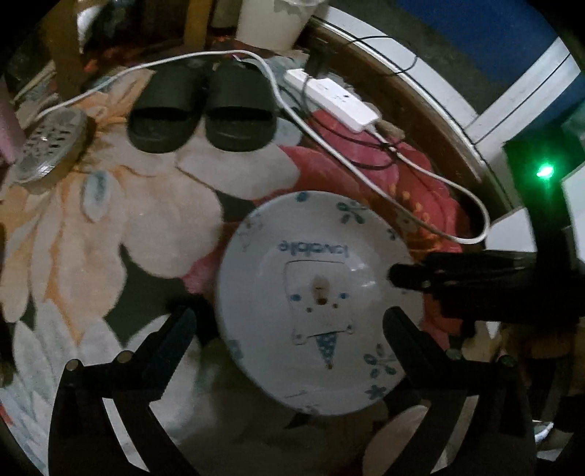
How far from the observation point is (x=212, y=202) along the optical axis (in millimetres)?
220

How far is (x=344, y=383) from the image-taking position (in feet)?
0.51

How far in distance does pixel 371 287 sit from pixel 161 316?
199 millimetres

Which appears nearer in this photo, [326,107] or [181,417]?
[181,417]

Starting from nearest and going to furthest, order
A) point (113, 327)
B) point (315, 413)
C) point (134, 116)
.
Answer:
point (315, 413)
point (113, 327)
point (134, 116)

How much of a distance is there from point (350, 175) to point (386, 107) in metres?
0.31

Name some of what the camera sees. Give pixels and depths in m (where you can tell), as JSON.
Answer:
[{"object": "perforated metal disc", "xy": [52, 142]}, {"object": "floral rug", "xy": [146, 227], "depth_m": 0.188}, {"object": "white power strip", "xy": [336, 98], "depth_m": 0.334}, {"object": "white plate", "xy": [318, 256], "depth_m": 0.204}]

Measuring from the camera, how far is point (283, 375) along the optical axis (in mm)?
141

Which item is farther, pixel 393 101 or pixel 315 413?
pixel 393 101

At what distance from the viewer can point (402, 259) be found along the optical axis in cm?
20.6

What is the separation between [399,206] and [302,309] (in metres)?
0.20

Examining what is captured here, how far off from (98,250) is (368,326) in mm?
274

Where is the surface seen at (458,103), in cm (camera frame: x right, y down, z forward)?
(37.0, -31.0, 32.0)

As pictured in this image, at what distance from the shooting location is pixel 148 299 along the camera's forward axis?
167mm

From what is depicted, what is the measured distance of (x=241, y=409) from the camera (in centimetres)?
15.7

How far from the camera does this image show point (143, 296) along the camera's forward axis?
0.543ft

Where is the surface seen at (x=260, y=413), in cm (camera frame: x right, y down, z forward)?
(-2.8, 15.4, 16.0)

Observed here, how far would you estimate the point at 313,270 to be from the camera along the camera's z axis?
197 millimetres
